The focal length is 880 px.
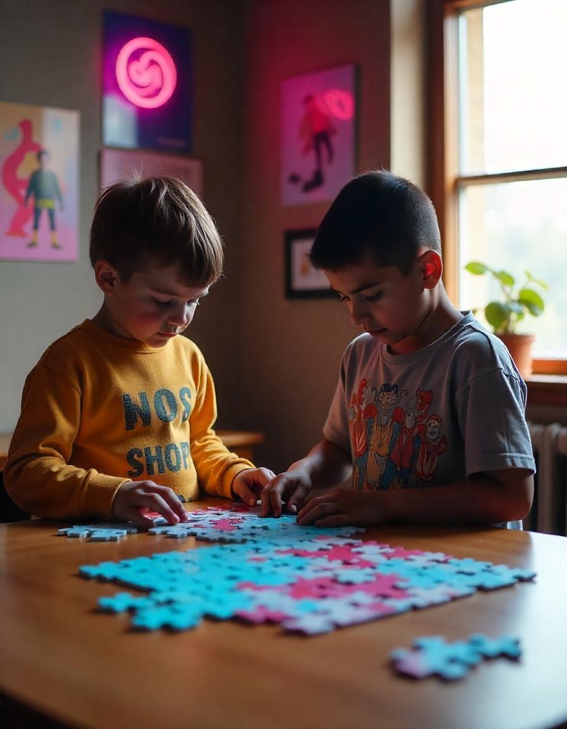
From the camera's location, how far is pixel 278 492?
1.56 m

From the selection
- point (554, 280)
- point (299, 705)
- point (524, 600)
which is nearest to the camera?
point (299, 705)

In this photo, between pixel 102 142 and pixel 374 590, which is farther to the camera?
pixel 102 142

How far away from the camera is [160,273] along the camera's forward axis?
1650 mm

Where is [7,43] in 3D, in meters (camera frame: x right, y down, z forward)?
(-0.97, -1.13, 3.10)

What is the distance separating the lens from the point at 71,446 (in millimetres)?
1601

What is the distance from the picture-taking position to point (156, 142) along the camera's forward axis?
354 cm

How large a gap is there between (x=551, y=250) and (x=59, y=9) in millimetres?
1976

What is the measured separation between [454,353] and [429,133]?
1.95 metres

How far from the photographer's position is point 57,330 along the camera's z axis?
325cm

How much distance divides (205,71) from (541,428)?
204cm

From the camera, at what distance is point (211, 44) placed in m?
3.72

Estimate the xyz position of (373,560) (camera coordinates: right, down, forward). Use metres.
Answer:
(0.12, 0.26, 1.15)

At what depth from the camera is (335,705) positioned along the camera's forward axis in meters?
0.71

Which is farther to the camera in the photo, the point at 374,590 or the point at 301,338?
the point at 301,338

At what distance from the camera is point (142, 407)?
1688mm

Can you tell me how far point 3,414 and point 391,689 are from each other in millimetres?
2612

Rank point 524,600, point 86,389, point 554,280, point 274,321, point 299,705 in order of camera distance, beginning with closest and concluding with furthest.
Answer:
point 299,705 < point 524,600 < point 86,389 < point 554,280 < point 274,321

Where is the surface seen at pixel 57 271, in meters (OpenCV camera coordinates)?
(-0.83, -0.34, 3.26)

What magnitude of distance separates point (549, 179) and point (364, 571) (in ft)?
7.62

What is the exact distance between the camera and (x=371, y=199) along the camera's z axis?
1656mm

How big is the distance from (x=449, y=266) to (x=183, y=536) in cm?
221
